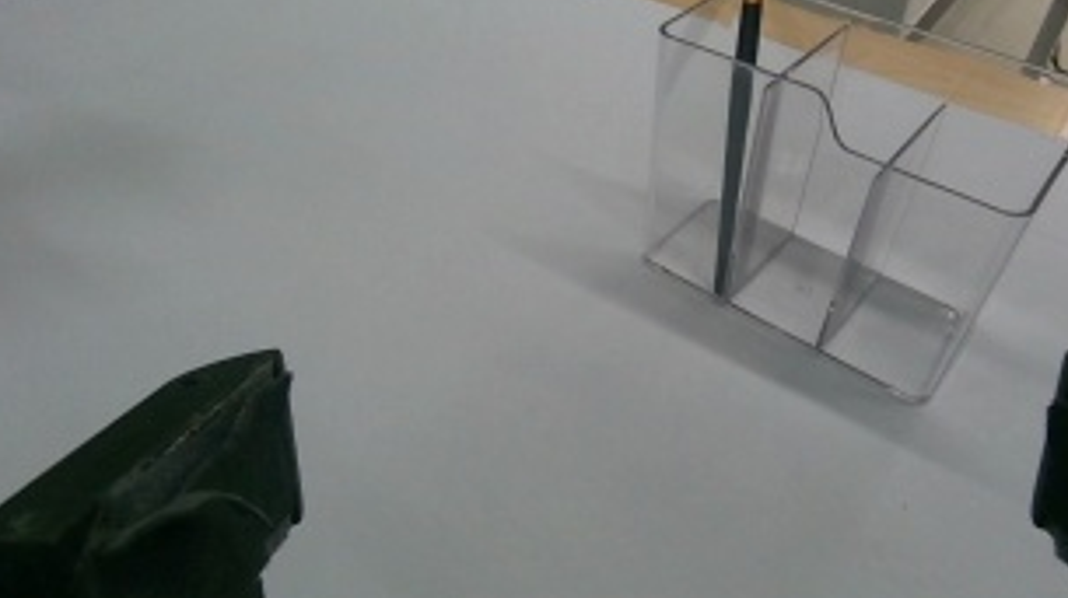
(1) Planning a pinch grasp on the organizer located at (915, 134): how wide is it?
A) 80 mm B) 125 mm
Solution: B
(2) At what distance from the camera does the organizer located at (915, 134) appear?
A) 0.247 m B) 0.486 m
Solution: A
